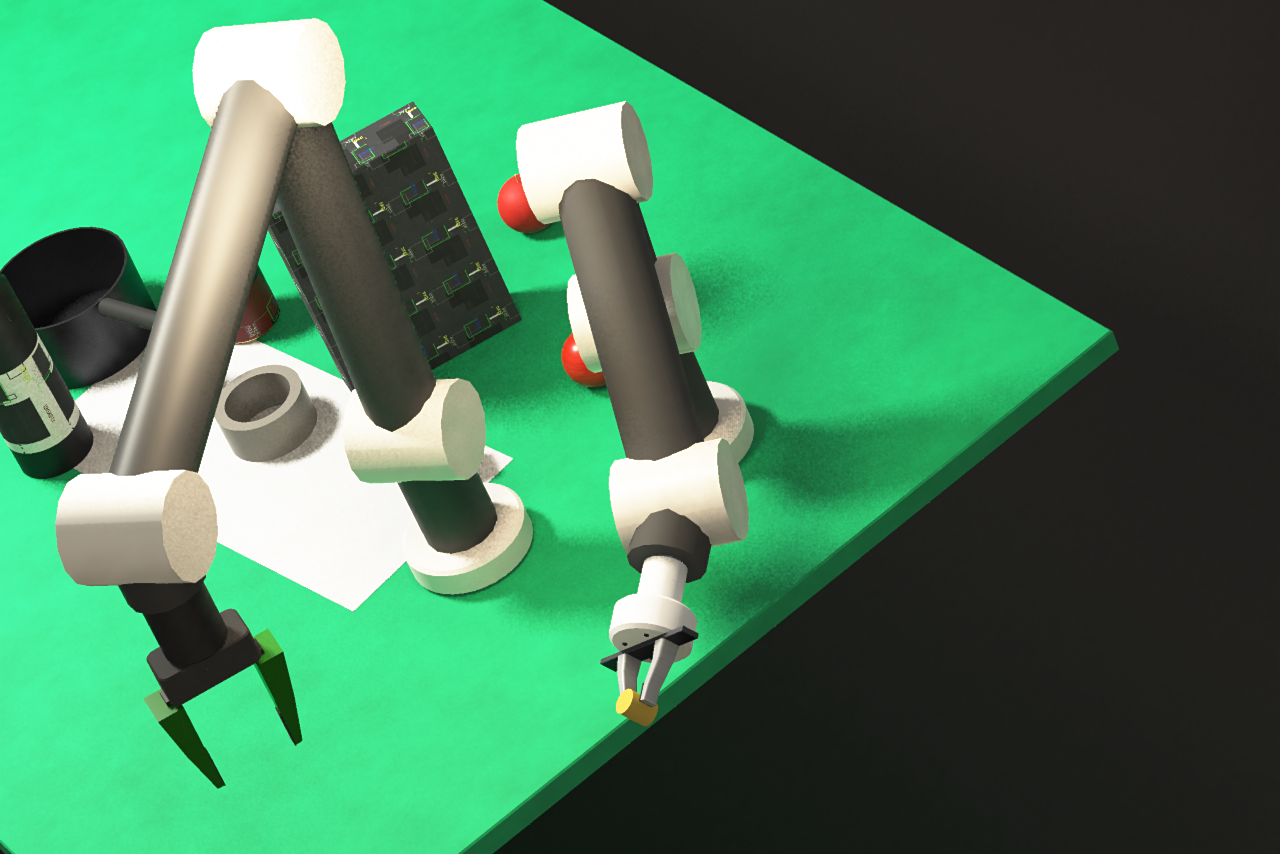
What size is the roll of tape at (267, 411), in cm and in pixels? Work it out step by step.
True size ≈ 10.1 cm
Endpoints: (223, 434), (307, 392)
Size in the image = √((307 - 223)² + (434 - 392)²) = 94 px
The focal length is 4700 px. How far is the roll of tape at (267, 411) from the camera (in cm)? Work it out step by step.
Depth = focal length × true size / size in the image = 4700 × 10.1 / 94 = 505.0 cm
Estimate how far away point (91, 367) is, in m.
5.251
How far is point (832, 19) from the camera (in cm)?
651.2
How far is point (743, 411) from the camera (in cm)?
481.7
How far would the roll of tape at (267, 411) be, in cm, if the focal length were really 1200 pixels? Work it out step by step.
Depth = focal length × true size / size in the image = 1200 × 10.1 / 94 = 128.9 cm
